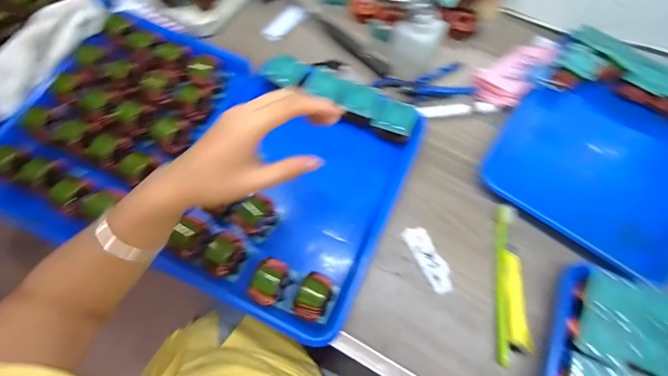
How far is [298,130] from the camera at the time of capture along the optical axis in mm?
443

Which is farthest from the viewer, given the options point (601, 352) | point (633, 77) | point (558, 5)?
point (558, 5)

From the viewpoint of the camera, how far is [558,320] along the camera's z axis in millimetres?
371

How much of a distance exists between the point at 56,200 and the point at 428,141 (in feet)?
1.494

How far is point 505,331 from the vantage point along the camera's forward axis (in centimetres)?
38.3

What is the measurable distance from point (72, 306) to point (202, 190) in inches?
6.29

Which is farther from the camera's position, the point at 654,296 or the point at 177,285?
the point at 177,285

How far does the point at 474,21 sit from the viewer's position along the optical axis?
0.529 metres

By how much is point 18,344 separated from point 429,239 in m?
0.406

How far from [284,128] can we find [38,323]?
30.6 cm

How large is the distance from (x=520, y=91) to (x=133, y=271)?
1.737 feet

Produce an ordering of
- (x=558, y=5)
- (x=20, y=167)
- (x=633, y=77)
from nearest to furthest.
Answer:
1. (x=20, y=167)
2. (x=633, y=77)
3. (x=558, y=5)

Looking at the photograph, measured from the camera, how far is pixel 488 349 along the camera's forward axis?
38.3 cm

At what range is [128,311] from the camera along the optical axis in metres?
0.473

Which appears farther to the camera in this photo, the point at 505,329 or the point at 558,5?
the point at 558,5

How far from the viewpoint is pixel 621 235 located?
47.6 centimetres

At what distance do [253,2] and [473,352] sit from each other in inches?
24.11

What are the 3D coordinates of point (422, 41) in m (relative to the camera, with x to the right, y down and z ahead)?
(0.122, -0.203, 0.460)

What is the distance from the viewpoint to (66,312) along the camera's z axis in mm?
278

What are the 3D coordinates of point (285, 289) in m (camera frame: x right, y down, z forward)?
(-0.057, 0.118, 0.389)

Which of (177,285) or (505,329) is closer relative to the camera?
(505,329)

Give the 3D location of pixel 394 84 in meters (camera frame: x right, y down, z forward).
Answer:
(0.089, -0.153, 0.492)

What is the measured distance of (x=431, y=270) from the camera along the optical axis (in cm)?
41.0
